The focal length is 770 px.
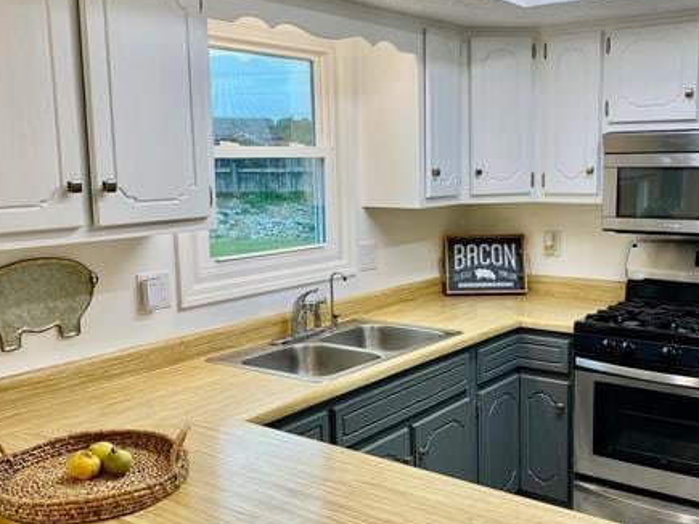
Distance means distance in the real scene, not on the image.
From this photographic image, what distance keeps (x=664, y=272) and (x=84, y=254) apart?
2.35 metres

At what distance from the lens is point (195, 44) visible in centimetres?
218

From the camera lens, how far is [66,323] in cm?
227

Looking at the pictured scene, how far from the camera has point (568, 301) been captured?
11.6 ft

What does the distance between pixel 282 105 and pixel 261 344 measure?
939 mm

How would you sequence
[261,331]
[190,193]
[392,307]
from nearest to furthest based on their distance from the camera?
1. [190,193]
2. [261,331]
3. [392,307]

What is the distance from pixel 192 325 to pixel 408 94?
4.23 ft

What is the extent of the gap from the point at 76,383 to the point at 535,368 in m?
1.76

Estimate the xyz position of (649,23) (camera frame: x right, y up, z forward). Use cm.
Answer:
(120, 96, 299)

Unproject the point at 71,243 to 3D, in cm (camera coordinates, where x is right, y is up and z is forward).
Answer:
(-73, 5, 209)

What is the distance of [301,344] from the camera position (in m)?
2.84

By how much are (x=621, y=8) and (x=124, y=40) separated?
1883 mm

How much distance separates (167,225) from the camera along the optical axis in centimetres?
217

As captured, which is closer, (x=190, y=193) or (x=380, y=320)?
(x=190, y=193)

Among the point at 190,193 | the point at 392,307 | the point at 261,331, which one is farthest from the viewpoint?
the point at 392,307

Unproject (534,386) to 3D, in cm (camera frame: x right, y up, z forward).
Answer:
(76, -51, 311)

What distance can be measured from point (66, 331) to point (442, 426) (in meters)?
1.28

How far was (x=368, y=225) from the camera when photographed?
3356mm

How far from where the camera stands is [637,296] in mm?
3338

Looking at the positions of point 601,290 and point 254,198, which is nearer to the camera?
point 254,198

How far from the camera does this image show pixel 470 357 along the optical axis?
2.86 meters

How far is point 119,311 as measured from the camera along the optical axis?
2418 mm

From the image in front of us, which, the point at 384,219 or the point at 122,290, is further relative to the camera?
the point at 384,219
